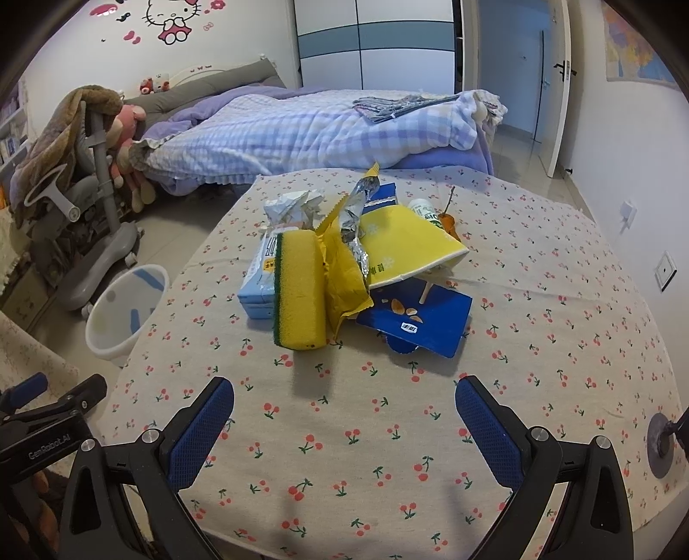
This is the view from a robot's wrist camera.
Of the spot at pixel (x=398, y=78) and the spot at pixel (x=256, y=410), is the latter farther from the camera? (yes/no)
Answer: No.
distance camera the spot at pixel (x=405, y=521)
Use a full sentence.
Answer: The depth at the spot at pixel (x=405, y=521) is 5.0 inches.
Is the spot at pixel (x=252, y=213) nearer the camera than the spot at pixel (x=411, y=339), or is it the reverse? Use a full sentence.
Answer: Comparing the spot at pixel (x=252, y=213) and the spot at pixel (x=411, y=339), the smaller distance from the camera belongs to the spot at pixel (x=411, y=339).
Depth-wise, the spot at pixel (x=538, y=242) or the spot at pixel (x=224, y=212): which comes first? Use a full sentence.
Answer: Of the spot at pixel (x=224, y=212) and the spot at pixel (x=538, y=242), the one nearer the lens is the spot at pixel (x=538, y=242).
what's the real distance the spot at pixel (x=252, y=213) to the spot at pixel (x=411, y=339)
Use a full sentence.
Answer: The distance of the spot at pixel (x=252, y=213) from the spot at pixel (x=411, y=339) is about 14.0 inches.
